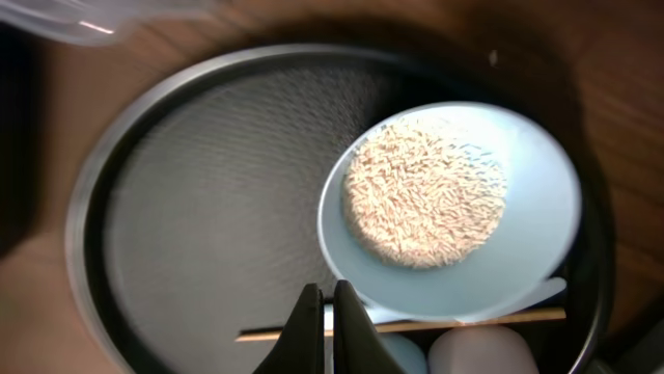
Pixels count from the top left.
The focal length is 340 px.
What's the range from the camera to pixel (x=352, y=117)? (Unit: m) 0.197 meters
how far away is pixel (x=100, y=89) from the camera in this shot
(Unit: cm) 20.9 centimeters
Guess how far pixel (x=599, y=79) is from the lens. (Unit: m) 0.179 meters
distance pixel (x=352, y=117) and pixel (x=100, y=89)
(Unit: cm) 15.9 centimeters
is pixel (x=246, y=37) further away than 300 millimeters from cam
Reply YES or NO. NO
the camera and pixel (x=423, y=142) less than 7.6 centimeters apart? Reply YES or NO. NO
